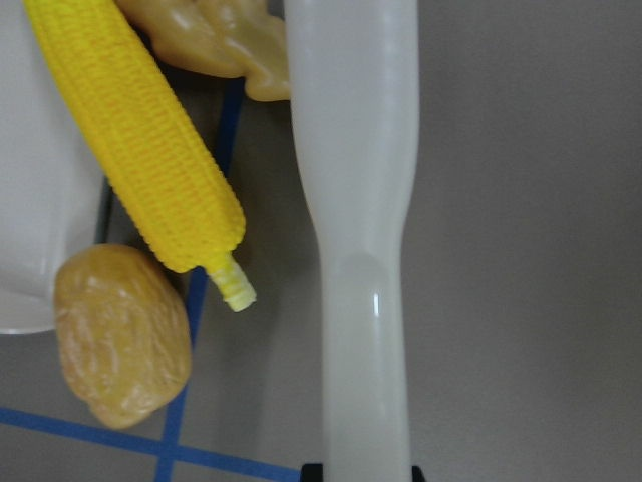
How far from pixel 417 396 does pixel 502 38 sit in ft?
0.668

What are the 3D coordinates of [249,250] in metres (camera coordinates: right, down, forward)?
(-0.041, 0.006, 0.264)

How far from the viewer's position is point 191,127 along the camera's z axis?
21.8 cm

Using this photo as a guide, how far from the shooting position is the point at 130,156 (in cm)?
20.9

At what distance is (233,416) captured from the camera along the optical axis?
0.277 meters

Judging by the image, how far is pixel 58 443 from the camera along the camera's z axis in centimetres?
28.2

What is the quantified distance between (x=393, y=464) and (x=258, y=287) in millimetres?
158

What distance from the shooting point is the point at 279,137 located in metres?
0.255

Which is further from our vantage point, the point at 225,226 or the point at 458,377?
the point at 458,377

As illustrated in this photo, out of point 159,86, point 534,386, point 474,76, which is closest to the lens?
point 159,86

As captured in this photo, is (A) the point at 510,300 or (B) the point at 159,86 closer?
(B) the point at 159,86

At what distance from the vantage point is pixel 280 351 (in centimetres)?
27.1

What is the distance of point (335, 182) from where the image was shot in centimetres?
12.6

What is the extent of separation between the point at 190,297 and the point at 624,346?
9.87 inches

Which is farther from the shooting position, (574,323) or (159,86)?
(574,323)

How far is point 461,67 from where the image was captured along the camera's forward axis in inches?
9.76

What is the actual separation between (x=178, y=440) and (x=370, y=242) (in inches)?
8.66

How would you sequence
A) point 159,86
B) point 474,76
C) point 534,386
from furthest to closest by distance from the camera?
point 534,386, point 474,76, point 159,86

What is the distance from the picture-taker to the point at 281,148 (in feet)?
0.838

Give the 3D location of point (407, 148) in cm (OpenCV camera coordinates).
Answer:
(2.4, -2.5, 12.9)

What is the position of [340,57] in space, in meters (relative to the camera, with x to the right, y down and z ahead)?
(0.005, -0.049, 0.125)

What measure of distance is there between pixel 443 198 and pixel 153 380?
17.8cm

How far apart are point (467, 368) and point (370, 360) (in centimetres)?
16.8
